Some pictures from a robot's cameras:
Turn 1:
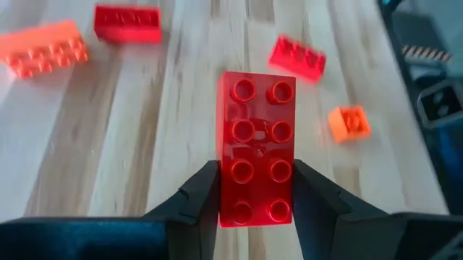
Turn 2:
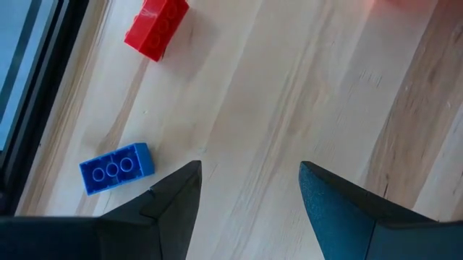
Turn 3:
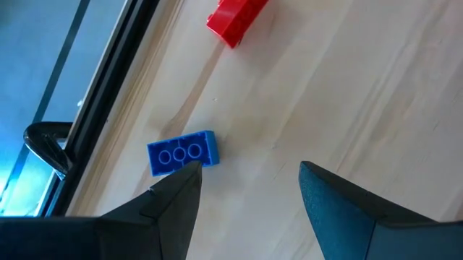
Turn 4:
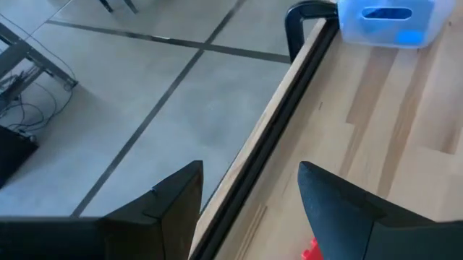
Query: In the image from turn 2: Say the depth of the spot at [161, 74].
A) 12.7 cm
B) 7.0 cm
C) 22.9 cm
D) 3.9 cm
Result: C) 22.9 cm
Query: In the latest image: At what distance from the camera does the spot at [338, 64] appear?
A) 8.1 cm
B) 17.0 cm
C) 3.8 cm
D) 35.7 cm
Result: D) 35.7 cm
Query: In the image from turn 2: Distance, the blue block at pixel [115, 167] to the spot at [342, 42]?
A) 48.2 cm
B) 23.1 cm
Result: B) 23.1 cm
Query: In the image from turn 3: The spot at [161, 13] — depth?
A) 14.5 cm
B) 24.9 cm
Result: B) 24.9 cm
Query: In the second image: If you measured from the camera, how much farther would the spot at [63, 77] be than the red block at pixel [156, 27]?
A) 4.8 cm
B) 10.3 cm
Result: A) 4.8 cm
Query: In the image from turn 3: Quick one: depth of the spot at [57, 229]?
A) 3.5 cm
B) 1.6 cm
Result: A) 3.5 cm
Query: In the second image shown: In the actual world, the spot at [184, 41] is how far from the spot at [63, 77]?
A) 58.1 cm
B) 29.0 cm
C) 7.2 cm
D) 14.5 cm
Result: D) 14.5 cm
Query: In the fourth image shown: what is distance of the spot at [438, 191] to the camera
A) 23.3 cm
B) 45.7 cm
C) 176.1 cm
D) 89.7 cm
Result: A) 23.3 cm
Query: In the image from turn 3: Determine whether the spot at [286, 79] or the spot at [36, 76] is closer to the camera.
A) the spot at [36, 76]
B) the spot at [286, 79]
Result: B) the spot at [286, 79]
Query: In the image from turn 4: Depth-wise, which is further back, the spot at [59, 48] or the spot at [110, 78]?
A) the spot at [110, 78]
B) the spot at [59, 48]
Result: B) the spot at [59, 48]
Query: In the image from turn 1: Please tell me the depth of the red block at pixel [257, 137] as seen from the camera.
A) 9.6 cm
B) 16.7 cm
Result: A) 9.6 cm
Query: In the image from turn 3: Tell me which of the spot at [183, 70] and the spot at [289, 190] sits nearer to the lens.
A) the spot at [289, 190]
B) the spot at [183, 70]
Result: A) the spot at [289, 190]
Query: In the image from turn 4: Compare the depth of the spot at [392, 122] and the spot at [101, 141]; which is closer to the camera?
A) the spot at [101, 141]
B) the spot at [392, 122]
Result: B) the spot at [392, 122]
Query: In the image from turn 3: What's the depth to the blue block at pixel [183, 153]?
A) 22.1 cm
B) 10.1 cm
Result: A) 22.1 cm
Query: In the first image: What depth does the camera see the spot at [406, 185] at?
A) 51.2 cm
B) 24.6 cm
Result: B) 24.6 cm
